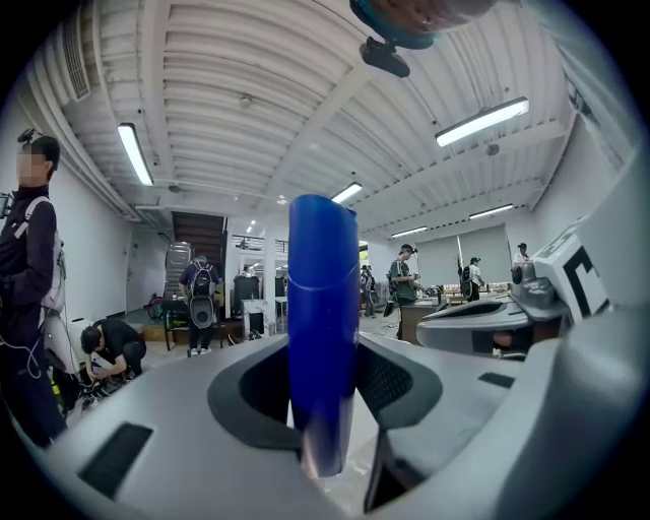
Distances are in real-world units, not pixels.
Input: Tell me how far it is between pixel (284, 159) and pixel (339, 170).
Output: About 0.91 m.
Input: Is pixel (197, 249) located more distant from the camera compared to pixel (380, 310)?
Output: No.
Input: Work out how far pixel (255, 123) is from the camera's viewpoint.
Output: About 1.34 m.
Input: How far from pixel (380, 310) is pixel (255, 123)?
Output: About 5.46 m.
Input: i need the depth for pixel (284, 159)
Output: About 1.88 m.
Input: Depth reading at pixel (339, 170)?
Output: About 2.31 m.
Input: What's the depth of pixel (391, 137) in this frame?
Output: About 1.61 m.
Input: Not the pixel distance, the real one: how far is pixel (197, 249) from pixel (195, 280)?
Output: About 2.11 m.
